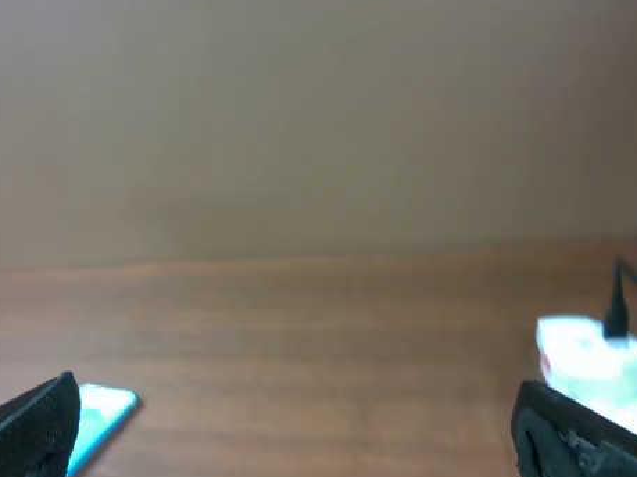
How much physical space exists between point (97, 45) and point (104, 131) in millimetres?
114

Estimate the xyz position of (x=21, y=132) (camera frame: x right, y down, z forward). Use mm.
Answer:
(-439, -157, 638)

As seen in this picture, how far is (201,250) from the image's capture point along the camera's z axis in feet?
2.234

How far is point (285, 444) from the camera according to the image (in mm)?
351

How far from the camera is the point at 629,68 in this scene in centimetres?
52.0

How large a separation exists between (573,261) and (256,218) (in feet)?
1.357

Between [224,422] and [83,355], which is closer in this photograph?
[224,422]

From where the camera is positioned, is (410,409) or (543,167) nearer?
(410,409)

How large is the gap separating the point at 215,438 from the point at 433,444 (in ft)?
0.563

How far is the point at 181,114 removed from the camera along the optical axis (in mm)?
599

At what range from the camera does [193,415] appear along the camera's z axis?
391mm

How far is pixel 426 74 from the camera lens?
0.546 m

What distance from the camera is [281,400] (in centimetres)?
39.6

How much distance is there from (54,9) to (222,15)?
8.91 inches

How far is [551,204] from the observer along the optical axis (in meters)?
0.593

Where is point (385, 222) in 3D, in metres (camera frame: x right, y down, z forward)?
(0.091, -0.022, 0.629)

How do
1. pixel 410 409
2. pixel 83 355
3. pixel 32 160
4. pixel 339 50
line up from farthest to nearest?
pixel 32 160 > pixel 339 50 > pixel 83 355 > pixel 410 409

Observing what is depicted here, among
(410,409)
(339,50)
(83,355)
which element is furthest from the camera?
(339,50)

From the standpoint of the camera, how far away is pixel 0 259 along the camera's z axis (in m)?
0.740

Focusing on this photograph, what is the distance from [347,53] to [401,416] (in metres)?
0.411

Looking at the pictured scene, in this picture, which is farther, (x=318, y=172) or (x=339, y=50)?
(x=318, y=172)

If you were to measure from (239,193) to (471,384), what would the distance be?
394 mm

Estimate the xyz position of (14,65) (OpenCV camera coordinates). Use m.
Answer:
(-0.422, -0.240, 0.598)
